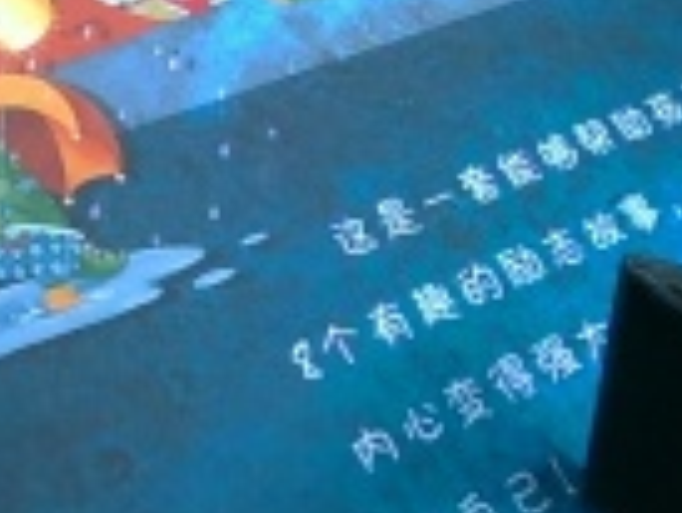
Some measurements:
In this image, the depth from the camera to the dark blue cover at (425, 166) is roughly 0.119 m.
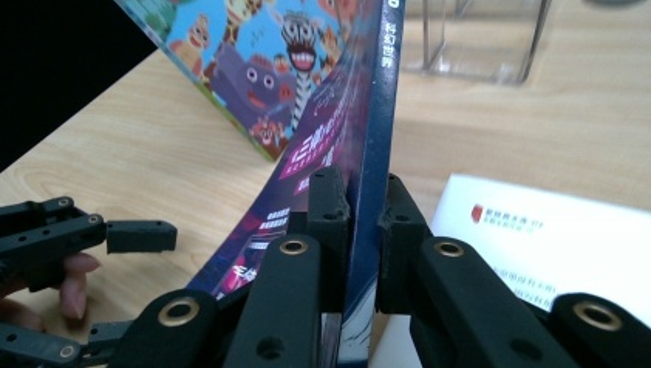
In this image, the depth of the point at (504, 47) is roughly 0.304 m.
